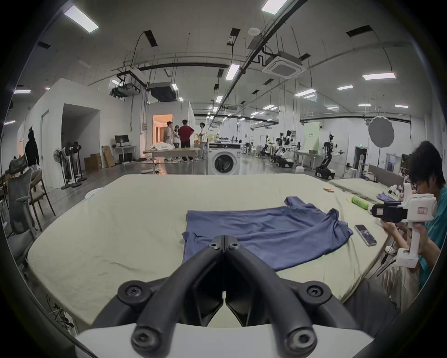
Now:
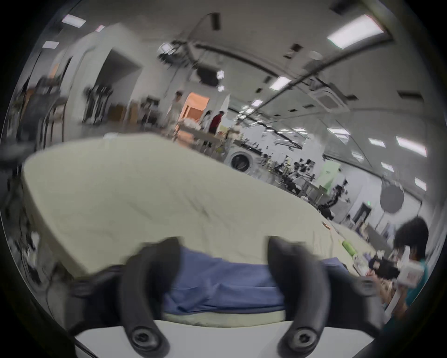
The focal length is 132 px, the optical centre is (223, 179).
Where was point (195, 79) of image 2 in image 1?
[153, 100]
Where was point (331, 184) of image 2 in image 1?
[319, 144]
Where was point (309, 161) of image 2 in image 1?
[289, 132]
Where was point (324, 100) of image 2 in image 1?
[280, 70]
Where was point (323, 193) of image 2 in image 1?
[314, 155]
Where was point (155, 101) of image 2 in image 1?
[124, 137]
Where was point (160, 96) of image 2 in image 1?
[127, 131]
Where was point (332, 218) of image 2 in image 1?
[333, 175]
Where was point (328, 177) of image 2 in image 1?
[313, 138]
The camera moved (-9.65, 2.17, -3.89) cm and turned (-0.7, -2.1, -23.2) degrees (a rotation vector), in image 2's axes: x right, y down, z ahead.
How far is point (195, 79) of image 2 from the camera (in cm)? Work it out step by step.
Match in image 1: (153, 100)
Lens distortion: too large to triangulate
Depth by eye ≈ 579.5 cm
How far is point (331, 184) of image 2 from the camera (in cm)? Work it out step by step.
Match in image 1: (319, 144)
Lens distortion: too large to triangulate
Depth by eye ≈ 426.2 cm
